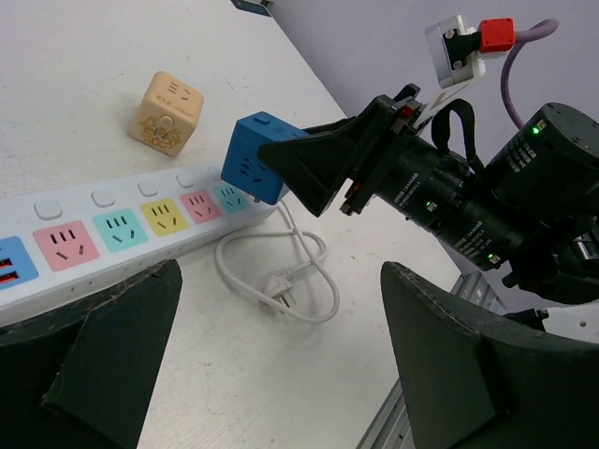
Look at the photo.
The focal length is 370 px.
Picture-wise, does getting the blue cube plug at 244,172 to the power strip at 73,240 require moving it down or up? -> down
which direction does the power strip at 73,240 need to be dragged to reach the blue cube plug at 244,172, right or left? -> right
